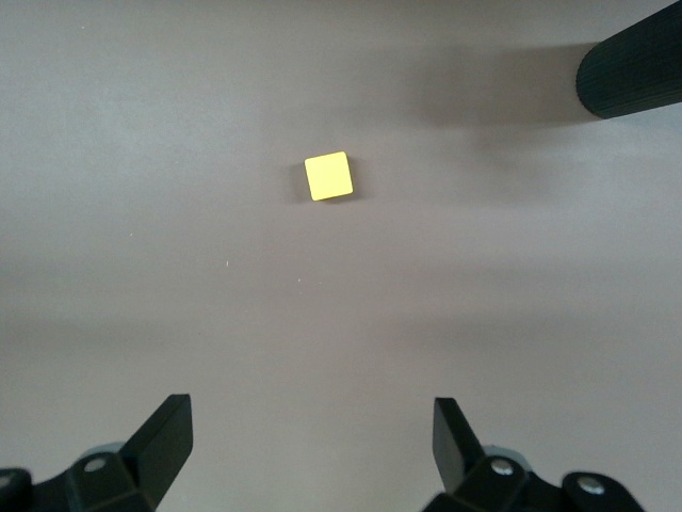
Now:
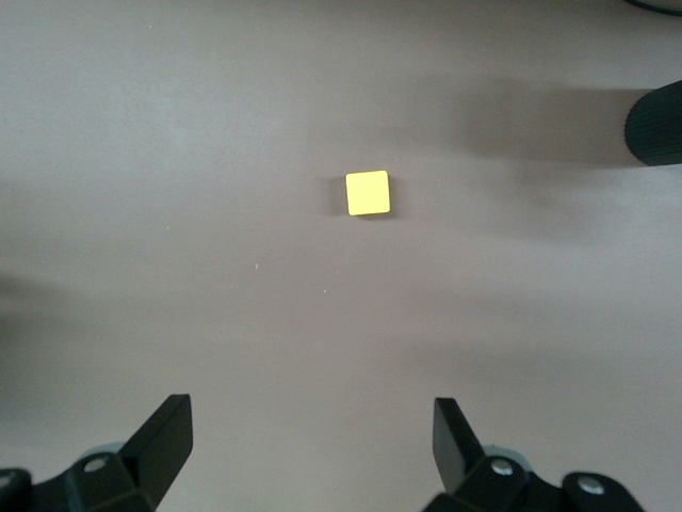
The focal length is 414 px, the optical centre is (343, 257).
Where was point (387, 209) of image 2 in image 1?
[350, 190]
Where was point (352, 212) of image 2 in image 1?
[315, 197]
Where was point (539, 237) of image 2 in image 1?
[505, 201]
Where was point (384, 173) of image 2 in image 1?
[342, 154]
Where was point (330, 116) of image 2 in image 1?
[282, 103]
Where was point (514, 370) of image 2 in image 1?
[494, 336]
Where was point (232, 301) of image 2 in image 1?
[207, 301]
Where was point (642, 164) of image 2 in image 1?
[596, 118]
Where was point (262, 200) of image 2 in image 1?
[224, 195]
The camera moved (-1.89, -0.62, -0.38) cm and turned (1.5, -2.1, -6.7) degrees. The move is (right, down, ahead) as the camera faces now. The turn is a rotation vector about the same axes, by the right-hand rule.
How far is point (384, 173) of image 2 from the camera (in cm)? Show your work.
In image 1: (342, 154)
Lens distortion: small
Without the rotation = (342, 154) rotated by (-1.5, 2.1, 6.7) degrees = (368, 167)
Disparity in x = 368 - 384 = -16 px
Pixels from centre = 368 - 343 = 25 px
Depth = (focal length * move right - pixels from centre * move ahead) / disparity = (414 * (-1.89) - 25 * (-0.38)) / (-16) = (-782.46 - (-9.5)) / (-16) = -772.96 / (-16) = 48.3 cm
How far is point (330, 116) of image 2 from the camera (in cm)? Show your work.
In image 1: (282, 103)
Lens distortion: small
Without the rotation = (282, 103) rotated by (-1.5, 2.1, 6.7) degrees = (315, 111)
Disparity in x = 315 - 330 = -15 px
Pixels from centre = 315 - 343 = -28 px
Depth = (focal length * move right - pixels from centre * move ahead) / disparity = (414 * (-1.89) - (-28) * (-0.38)) / (-15) = (-782.46 - 10.64) / (-15) = -793.1 / (-15) = 52.9 cm
